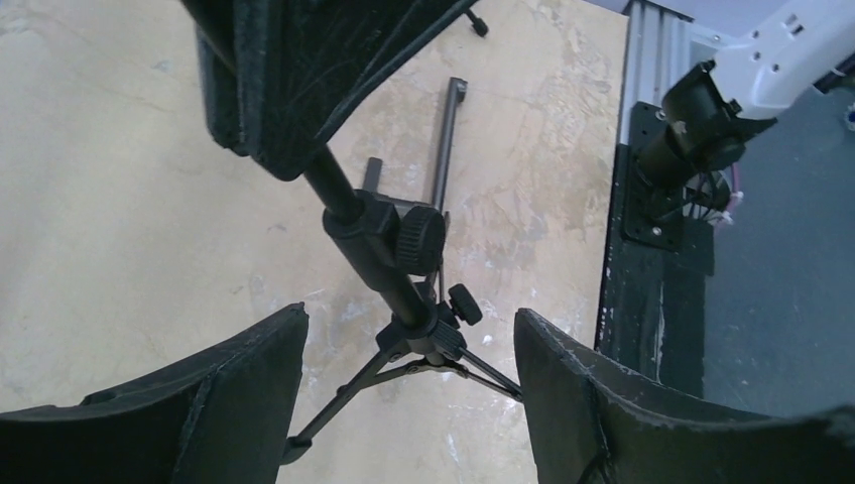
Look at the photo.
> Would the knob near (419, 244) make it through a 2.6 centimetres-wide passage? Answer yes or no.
yes
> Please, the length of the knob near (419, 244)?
About 2.2 centimetres.
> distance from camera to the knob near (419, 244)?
About 13.2 centimetres from the camera.
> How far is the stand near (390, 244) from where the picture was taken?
It's about 13.8 centimetres away.
